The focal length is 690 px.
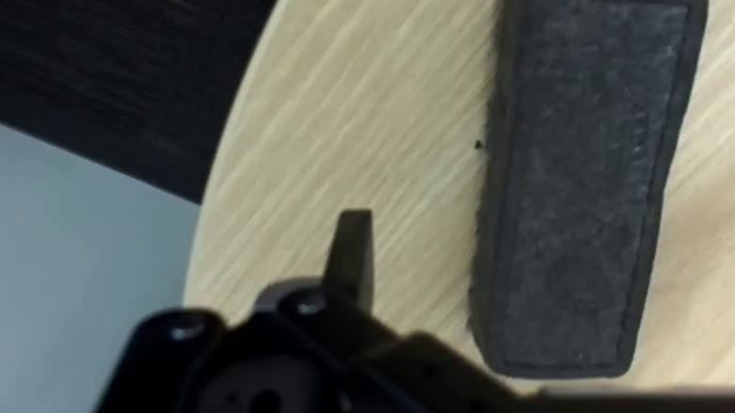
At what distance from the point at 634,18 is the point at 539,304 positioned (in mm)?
85

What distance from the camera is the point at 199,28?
35.72 inches

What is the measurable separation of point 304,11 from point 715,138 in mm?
135

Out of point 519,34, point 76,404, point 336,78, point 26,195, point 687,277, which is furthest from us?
point 26,195

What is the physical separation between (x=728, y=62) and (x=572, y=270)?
8.2cm

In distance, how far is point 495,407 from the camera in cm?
8.5

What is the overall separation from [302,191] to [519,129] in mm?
71

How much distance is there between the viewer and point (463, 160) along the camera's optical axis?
0.21 metres

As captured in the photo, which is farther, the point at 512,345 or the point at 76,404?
the point at 76,404

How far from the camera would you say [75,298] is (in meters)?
0.69

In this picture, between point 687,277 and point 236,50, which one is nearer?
point 687,277

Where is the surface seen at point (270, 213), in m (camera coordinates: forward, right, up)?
(0.218, -0.030, -0.002)

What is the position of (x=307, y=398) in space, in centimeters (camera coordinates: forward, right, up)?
(12.0, -1.0, -3.2)

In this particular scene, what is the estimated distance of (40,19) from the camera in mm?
903

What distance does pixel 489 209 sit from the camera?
20.3 centimetres

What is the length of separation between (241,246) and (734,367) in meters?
0.18

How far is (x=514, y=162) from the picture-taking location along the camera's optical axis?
0.18 meters

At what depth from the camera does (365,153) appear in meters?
0.21

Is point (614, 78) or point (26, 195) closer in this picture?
point (614, 78)

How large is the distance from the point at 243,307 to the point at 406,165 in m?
0.07

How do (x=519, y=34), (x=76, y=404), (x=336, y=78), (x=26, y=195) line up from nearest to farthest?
(x=519, y=34) → (x=336, y=78) → (x=76, y=404) → (x=26, y=195)

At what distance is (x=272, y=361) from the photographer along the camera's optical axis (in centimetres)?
11.6

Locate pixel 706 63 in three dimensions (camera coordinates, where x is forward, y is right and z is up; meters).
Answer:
(0.202, 0.104, 0.044)
